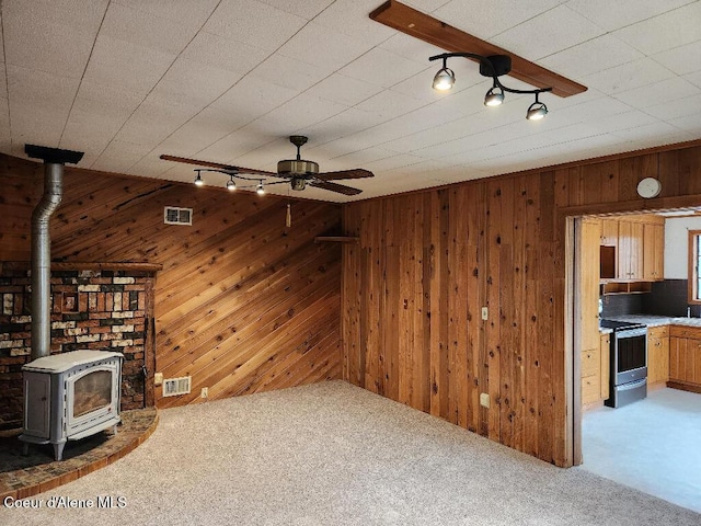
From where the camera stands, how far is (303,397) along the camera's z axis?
18.5 feet

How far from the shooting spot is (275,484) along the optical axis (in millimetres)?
3404

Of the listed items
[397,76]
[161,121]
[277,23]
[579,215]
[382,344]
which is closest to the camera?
[277,23]

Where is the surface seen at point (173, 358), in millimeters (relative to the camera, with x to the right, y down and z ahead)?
(-1967, 1066, 5141)

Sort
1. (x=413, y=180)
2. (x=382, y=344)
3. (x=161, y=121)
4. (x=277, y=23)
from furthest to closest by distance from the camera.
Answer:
(x=382, y=344) > (x=413, y=180) > (x=161, y=121) > (x=277, y=23)

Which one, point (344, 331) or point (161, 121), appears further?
point (344, 331)

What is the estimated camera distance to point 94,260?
15.4 feet

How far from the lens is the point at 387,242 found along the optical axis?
5.72 metres

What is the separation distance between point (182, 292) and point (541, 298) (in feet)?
12.2

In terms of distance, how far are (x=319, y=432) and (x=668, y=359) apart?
4.87m

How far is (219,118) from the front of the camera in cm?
279

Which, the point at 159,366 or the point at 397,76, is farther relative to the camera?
the point at 159,366

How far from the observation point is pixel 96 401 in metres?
3.88

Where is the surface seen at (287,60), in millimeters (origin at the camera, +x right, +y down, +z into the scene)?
(-268, -860, 1966)

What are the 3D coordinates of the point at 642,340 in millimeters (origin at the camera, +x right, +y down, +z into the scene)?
(3619, 957, 5730)

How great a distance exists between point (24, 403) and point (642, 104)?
4.65 meters

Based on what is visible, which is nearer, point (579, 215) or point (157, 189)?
point (579, 215)

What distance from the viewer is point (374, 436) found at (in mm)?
4402

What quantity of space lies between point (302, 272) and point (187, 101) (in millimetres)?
3784

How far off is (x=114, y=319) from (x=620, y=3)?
188 inches

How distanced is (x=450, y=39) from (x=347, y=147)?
70.4 inches

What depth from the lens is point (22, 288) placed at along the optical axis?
13.7ft

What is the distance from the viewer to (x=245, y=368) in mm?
5664
